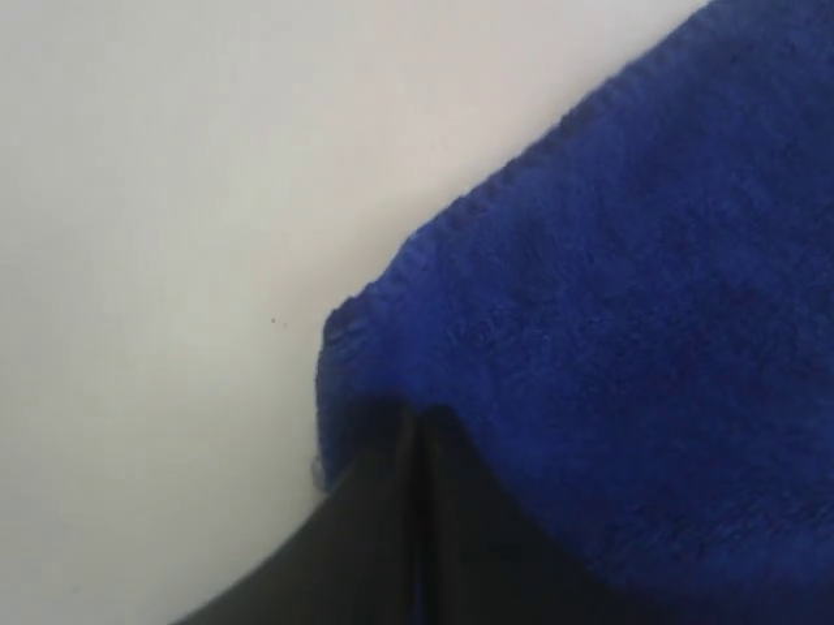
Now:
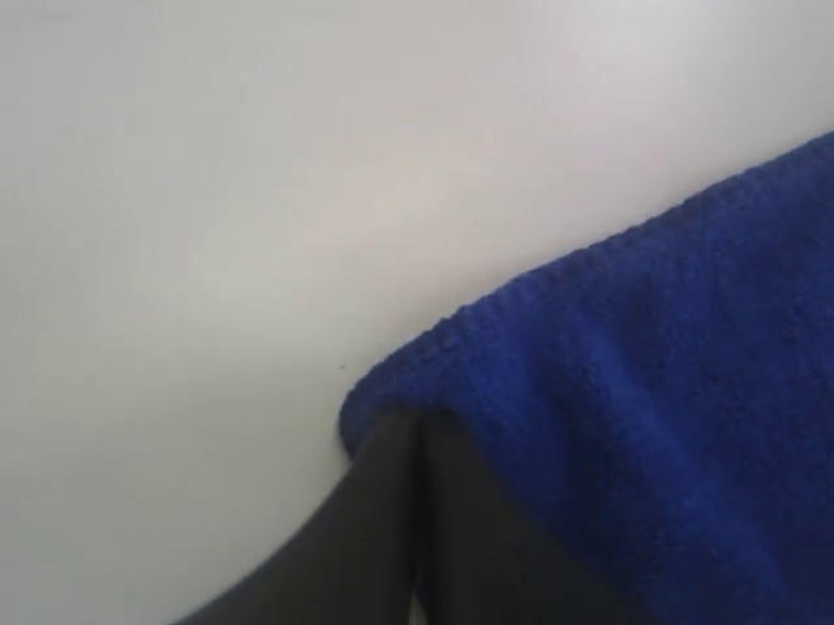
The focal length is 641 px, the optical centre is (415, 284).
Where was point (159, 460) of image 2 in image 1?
[119, 431]
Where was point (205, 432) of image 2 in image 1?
[153, 400]
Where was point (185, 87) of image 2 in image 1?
[88, 82]
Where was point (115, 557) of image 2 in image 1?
[95, 523]
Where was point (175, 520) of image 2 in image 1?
[140, 482]
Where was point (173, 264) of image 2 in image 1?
[103, 252]
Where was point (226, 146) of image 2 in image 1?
[131, 129]
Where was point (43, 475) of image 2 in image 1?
[26, 462]
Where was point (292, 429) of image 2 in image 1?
[229, 383]
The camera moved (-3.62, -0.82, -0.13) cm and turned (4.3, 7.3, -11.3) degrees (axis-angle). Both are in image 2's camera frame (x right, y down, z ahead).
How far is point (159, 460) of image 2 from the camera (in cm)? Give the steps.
Same point in image 1: (119, 431)
Lens distortion: small
Without the rotation = (119, 431) rotated by (-4.3, -7.3, 11.3) degrees = (-24, 420)
Parallax in x = -24 - 159 = -183 px
Pixels from centre = -24 - 415 = -439 px
Depth = (focal length * move right - pixels from centre * move ahead) / parallax = (641 * (-3.62) - (-439) * (-0.13)) / (-183) = (-2320.42 - 57.07) / (-183) = -2377.49 / (-183) = 13.0 cm
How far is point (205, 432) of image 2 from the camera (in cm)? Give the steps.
Same point in image 1: (153, 400)
Lens distortion: small
Without the rotation = (153, 400) rotated by (-4.3, -7.3, 11.3) degrees = (23, 393)
Parallax in x = 23 - 205 = -182 px
Pixels from centre = 23 - 415 = -392 px
Depth = (focal length * move right - pixels from centre * move ahead) / parallax = (641 * (-3.62) - (-392) * (-0.13)) / (-182) = (-2320.42 - 50.96) / (-182) = -2371.38 / (-182) = 13.0 cm
